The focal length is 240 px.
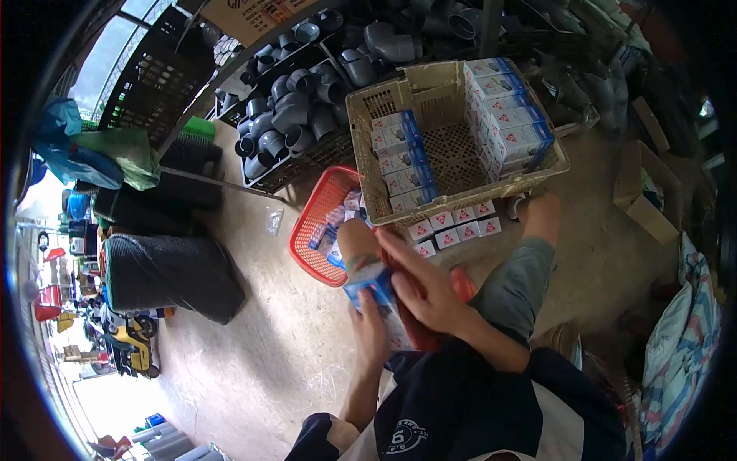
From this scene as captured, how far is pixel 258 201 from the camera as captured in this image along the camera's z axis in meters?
1.35

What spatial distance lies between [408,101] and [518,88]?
0.31m

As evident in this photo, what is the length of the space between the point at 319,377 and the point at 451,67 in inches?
59.11

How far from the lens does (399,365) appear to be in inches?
16.96

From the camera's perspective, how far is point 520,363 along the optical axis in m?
0.28

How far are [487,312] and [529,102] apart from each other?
51.6 centimetres

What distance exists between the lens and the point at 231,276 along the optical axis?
1.30 metres

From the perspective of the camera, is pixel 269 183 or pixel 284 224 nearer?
pixel 269 183

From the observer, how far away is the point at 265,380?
127.0 cm

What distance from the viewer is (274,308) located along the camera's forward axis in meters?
1.25

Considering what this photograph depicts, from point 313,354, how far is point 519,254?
1123 mm

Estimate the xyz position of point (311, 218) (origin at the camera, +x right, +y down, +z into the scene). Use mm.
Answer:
(-267, -72, 1005)

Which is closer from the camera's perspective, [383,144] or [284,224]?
[383,144]

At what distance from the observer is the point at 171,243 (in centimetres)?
101.3

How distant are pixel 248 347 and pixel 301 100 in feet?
4.96

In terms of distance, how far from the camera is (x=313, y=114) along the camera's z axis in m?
0.80

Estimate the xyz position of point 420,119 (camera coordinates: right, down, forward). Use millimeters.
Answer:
(153, -370, 682)

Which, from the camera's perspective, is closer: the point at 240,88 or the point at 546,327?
the point at 240,88

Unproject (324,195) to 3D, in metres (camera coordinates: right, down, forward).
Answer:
(-0.209, -0.170, 0.990)

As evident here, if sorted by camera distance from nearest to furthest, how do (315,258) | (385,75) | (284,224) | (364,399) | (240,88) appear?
(364,399) < (240,88) < (385,75) < (315,258) < (284,224)

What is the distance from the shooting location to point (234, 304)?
1327 mm

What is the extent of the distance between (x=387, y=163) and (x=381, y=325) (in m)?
0.47

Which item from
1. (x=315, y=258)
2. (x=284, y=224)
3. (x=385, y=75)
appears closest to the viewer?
(x=385, y=75)
